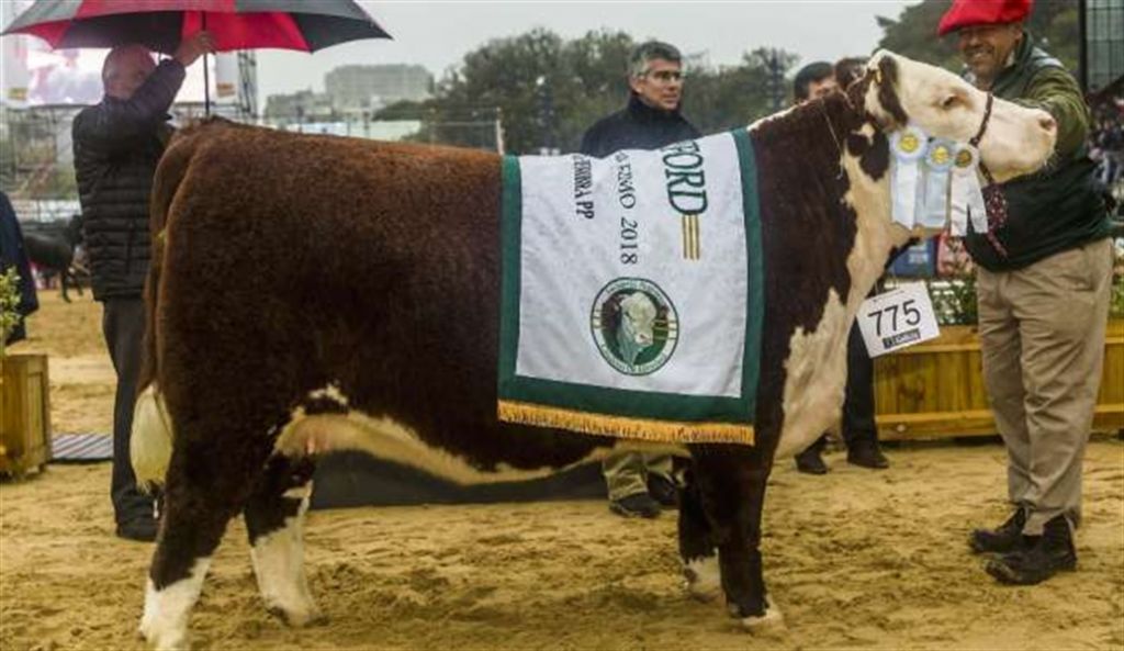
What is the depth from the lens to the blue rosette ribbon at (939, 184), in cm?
464.8
